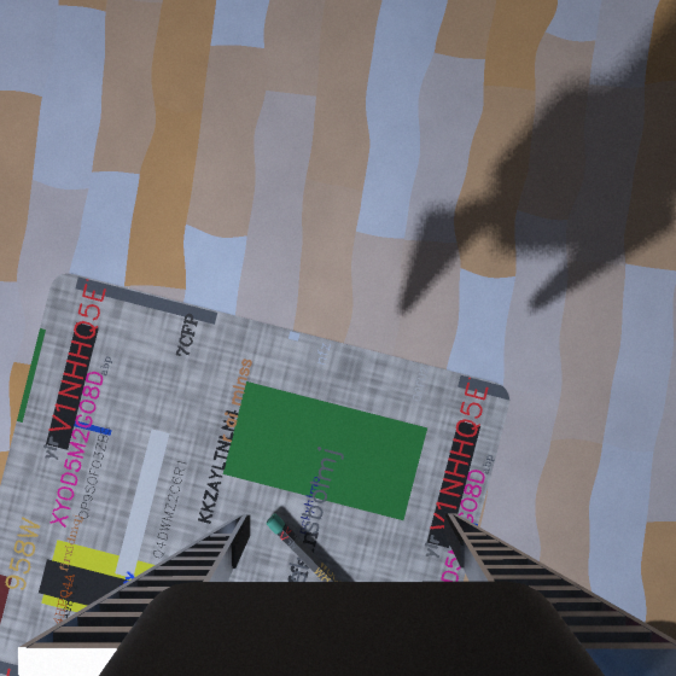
### What distance is the pencil at (301, 549) from the camera at? Round it.
approximately 27 centimeters

### Estimate the distance that separates the pencil at (301, 549) and the surface at (93, 401). Round it.
approximately 18 centimeters

### How long would a straight line from the surface at (587, 417) to the surface at (566, 47) be? Round it.
approximately 26 centimeters

### Is the surface at (93, 401) less than 53 centimeters from the camera? True or false?
true

